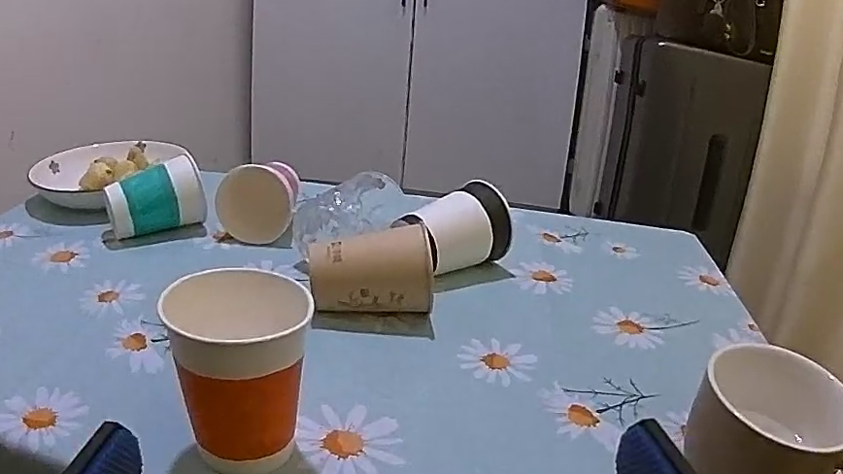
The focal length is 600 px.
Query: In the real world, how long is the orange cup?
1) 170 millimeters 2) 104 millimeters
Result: 2)
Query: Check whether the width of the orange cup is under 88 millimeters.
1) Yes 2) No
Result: 1)
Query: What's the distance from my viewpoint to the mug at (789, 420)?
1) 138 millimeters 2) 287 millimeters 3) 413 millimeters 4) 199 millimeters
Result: 2)
